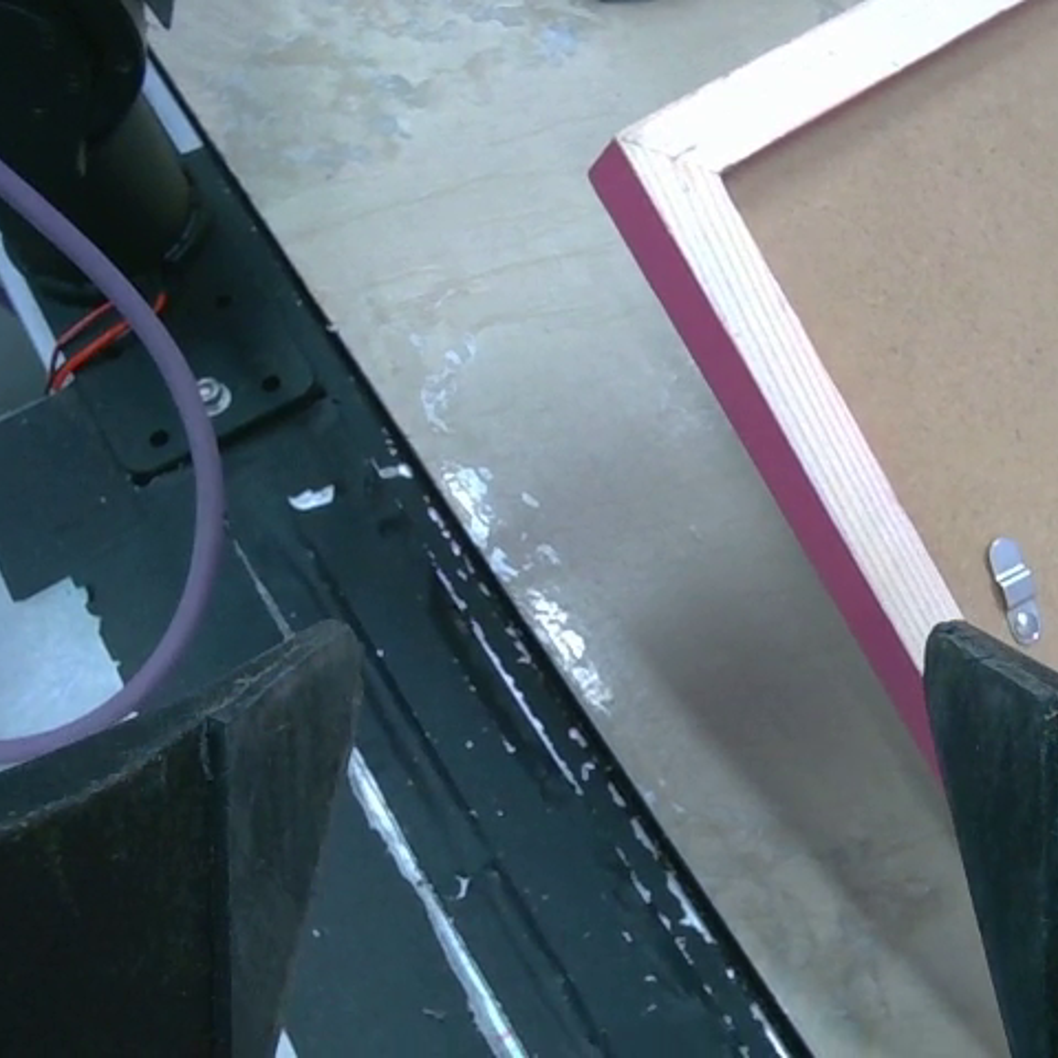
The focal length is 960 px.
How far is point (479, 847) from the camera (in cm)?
27.9
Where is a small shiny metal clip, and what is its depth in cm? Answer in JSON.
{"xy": [1015, 578], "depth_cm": 19.5}
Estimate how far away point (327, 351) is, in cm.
34.2
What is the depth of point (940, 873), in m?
0.282
